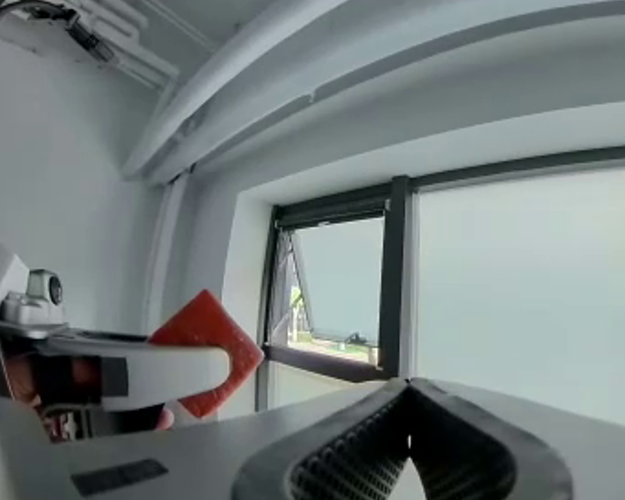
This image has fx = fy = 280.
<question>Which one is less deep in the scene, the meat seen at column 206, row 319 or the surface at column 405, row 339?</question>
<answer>The meat seen at column 206, row 319</answer>
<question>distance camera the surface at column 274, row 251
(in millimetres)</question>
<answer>1687 millimetres</answer>
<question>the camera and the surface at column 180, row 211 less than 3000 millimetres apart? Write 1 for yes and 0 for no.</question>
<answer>1</answer>
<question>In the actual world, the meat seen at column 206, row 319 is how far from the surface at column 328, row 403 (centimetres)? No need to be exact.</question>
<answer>11 centimetres</answer>
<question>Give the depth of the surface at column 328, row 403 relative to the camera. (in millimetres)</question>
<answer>97 millimetres</answer>
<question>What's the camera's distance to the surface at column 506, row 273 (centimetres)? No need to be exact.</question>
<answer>80 centimetres</answer>
